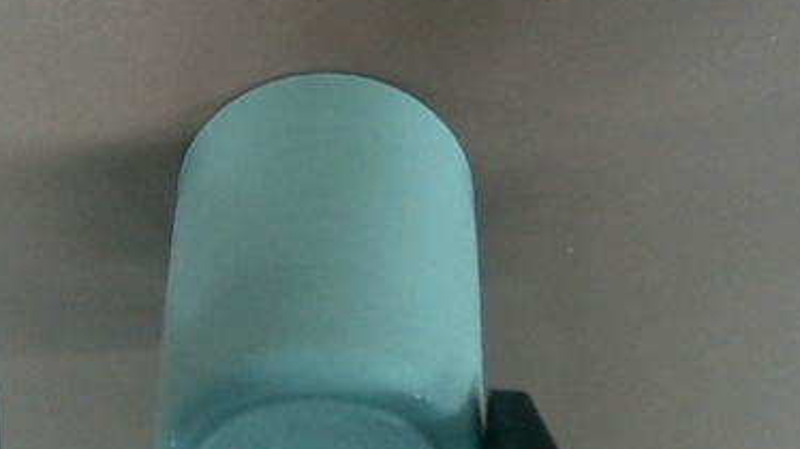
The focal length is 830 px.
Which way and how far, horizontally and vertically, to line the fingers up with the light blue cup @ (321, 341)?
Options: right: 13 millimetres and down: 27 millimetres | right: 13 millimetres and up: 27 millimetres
right: 13 millimetres and up: 27 millimetres
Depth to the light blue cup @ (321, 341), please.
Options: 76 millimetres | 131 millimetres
131 millimetres
